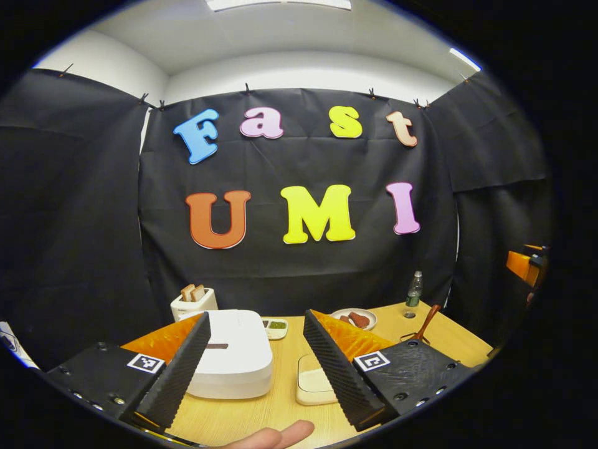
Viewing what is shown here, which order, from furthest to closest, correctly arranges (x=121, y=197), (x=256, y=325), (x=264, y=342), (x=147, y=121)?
(x=147, y=121) → (x=121, y=197) → (x=256, y=325) → (x=264, y=342)

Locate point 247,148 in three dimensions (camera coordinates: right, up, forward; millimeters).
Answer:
(-244, 438, 906)

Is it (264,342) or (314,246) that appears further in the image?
(314,246)

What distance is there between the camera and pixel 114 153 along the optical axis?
1.879 feet

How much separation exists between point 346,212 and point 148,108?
4.540 feet

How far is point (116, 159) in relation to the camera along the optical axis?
58.6cm

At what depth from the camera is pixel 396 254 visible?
37.19 inches

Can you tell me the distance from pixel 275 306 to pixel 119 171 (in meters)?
1.07

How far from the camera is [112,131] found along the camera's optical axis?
1.730 ft

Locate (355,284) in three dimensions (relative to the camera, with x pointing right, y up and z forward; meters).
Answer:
(0.293, -0.333, 0.921)

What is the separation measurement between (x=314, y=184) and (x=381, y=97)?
2.906ft

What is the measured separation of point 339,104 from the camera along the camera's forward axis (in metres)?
0.95

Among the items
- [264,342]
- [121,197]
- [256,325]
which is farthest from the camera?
[121,197]

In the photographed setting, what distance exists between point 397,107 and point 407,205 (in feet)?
2.48

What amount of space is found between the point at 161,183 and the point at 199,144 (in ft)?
0.99

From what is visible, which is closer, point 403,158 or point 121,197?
point 121,197

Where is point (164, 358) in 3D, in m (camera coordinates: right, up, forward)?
(-0.064, -0.079, 0.061)

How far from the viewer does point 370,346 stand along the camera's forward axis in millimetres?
82

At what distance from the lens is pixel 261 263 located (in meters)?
0.89

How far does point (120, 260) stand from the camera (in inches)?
23.62

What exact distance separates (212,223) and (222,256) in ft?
0.60

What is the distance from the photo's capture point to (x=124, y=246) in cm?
63.3
